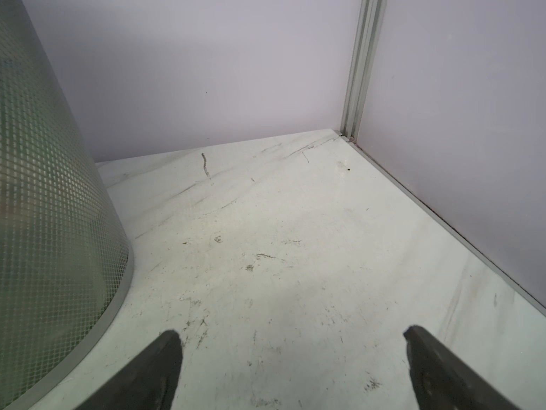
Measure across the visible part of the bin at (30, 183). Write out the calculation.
Real span ≈ 22.2 cm
Edge pixels: (45, 53), (45, 393)
Span in the image = 393 − 53 = 340 px
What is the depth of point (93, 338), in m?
0.193
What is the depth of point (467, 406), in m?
0.062
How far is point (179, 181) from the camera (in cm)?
36.0
